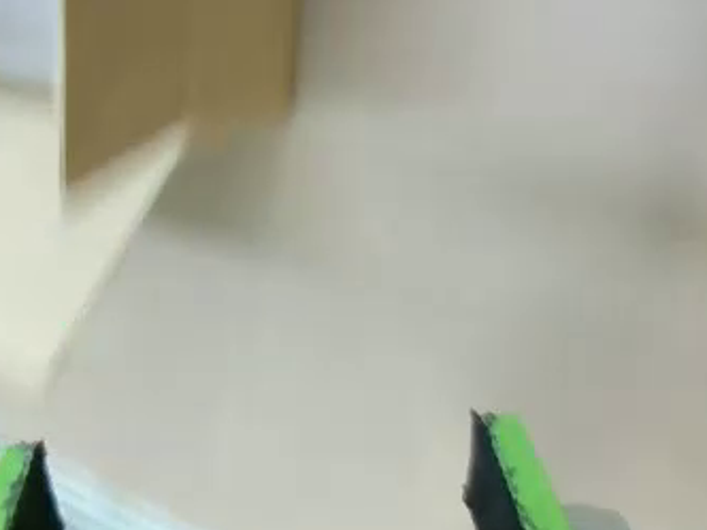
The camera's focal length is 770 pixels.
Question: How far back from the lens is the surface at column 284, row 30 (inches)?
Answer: I'd say 15.2 inches.

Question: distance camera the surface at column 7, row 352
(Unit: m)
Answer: About 0.296 meters.

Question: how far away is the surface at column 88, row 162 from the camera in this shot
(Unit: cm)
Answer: The surface at column 88, row 162 sits about 26.6 centimeters away.

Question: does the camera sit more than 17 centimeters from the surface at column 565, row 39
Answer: yes

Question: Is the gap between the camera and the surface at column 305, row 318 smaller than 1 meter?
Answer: yes

